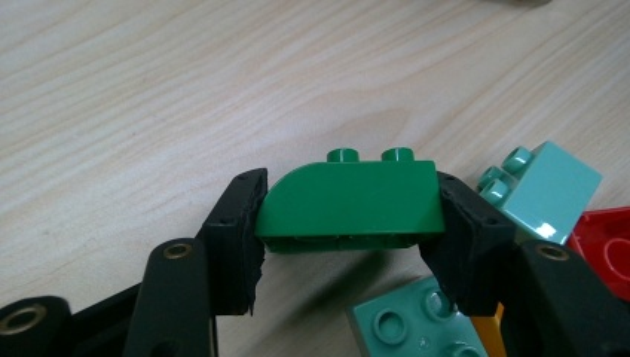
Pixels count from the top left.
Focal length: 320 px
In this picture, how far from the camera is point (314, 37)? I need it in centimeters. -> 15.5 cm
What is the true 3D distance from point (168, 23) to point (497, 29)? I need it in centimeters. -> 16.3 cm
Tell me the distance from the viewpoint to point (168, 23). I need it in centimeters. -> 15.5 cm
